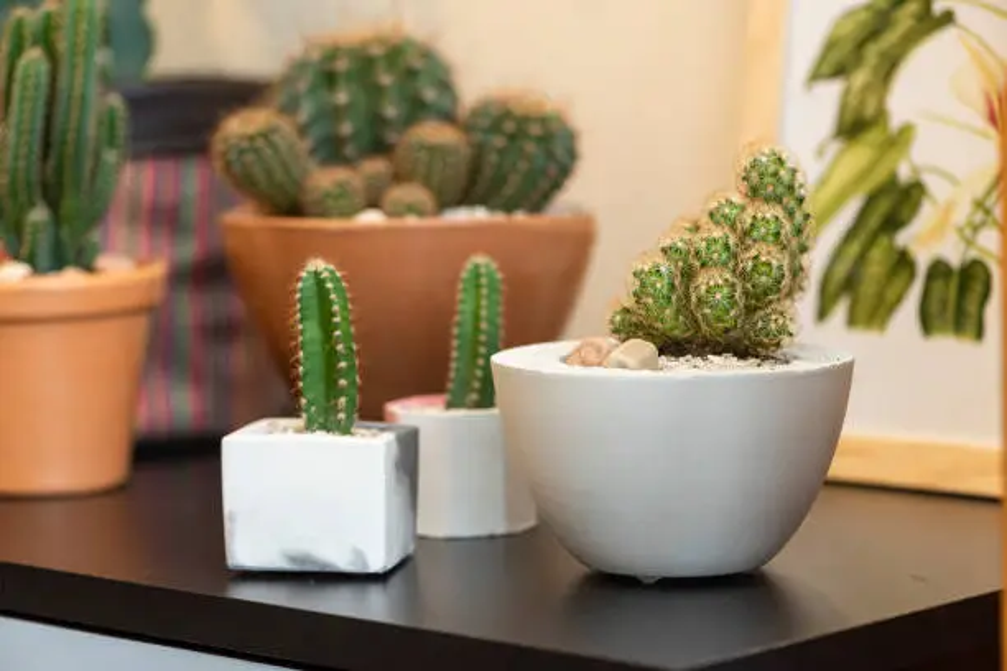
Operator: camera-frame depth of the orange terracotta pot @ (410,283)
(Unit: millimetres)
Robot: Estimated at 1287 mm.
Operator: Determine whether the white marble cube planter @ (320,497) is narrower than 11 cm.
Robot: Yes
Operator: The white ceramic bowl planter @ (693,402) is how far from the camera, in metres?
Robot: It's 1.021 m away.
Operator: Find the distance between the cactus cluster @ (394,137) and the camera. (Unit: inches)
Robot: Estimated at 53.0 in.
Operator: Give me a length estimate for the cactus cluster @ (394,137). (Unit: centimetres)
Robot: around 18.2 cm
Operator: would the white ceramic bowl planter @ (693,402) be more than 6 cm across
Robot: Yes
